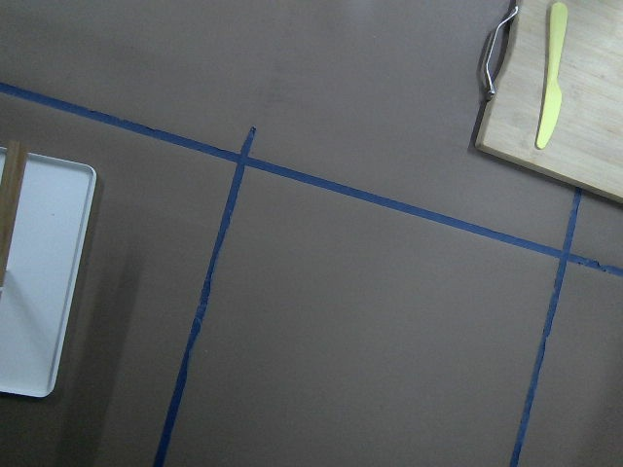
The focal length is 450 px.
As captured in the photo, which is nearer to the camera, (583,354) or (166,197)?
(166,197)

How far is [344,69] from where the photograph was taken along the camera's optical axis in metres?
0.515

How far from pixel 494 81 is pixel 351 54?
6.79 inches

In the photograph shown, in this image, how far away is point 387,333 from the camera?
1.695 ft

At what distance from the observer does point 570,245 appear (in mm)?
550

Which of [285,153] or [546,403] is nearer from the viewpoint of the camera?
[285,153]

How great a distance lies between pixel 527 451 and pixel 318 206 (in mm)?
383

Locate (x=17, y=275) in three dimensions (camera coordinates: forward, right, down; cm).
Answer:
(46.3, -30.3, 4.1)

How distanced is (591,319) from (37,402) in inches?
24.94

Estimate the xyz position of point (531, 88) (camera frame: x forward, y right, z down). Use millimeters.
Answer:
(530, 258, -174)

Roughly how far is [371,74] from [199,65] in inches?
7.59

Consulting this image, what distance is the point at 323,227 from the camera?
0.509 meters

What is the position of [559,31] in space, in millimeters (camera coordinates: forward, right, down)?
(532, 292, -242)

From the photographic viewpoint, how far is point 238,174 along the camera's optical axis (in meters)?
0.497

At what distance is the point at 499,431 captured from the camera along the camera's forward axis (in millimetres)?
533

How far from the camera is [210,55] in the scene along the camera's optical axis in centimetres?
49.5

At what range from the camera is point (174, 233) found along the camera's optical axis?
48.7 cm

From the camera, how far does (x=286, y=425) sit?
49.9 cm

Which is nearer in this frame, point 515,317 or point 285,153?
point 285,153

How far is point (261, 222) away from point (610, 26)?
0.485 metres

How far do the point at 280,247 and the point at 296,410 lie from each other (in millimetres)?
181
